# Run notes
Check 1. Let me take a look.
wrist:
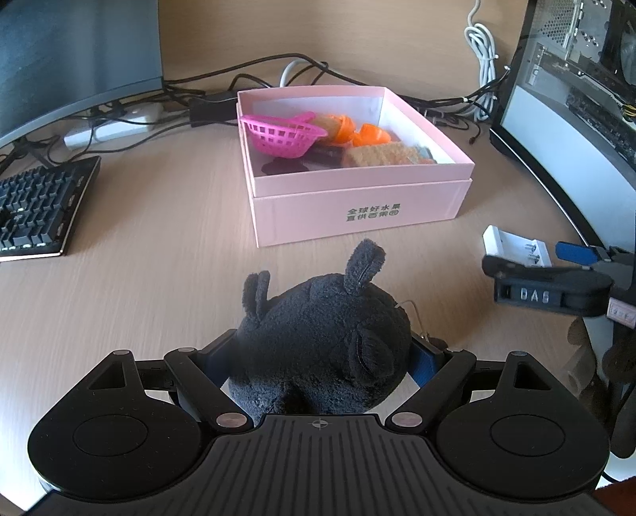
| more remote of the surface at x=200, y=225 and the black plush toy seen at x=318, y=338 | surface at x=200, y=225 |
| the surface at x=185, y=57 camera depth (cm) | 35.0 |
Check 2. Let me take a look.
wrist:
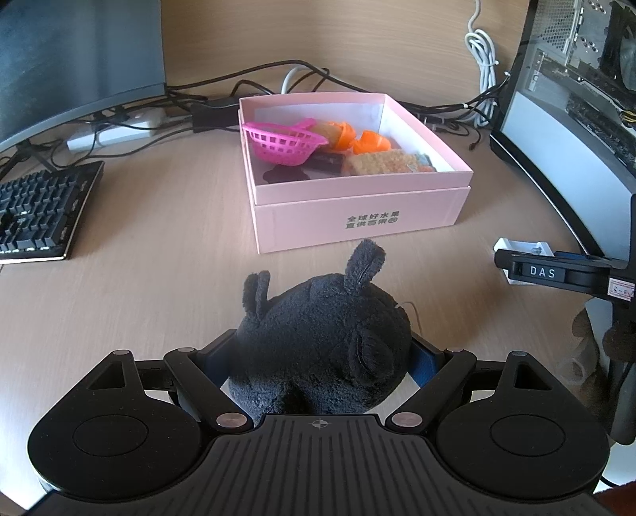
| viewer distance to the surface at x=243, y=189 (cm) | 30.6 |
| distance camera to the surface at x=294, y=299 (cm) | 11.1 |
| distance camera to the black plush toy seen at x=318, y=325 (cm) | 10.5 |
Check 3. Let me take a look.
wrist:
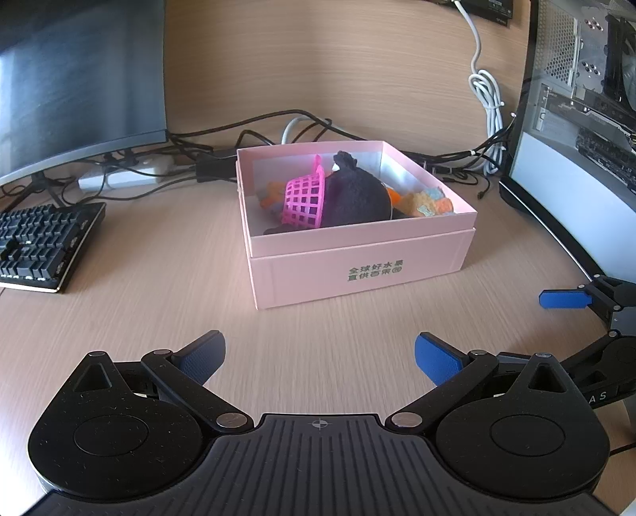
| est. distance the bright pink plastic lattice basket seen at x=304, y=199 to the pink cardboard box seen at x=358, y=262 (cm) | 6.8 |
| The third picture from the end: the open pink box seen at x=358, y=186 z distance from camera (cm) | 22.3 |
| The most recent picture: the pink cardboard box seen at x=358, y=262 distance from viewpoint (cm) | 22.6 |
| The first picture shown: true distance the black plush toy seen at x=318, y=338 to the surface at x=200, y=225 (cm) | 19.8 |
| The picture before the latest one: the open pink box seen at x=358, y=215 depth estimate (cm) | 24.2 |
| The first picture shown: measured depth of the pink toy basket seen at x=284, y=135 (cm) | 23.3 |
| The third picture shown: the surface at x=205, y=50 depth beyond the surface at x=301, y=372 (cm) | 15.6 |
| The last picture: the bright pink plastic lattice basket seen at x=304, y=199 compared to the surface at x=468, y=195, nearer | bright pink plastic lattice basket seen at x=304, y=199 |
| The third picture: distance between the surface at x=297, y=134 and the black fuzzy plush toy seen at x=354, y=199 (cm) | 26.0 |
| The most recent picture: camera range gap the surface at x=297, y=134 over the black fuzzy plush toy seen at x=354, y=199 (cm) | 20.2 |
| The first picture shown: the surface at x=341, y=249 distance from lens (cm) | 25.0 |
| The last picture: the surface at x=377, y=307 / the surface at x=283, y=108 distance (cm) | 34.8 |
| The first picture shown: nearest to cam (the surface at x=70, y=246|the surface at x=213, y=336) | surface at x=213, y=336 |
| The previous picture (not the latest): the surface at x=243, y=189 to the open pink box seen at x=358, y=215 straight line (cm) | 13.6 |
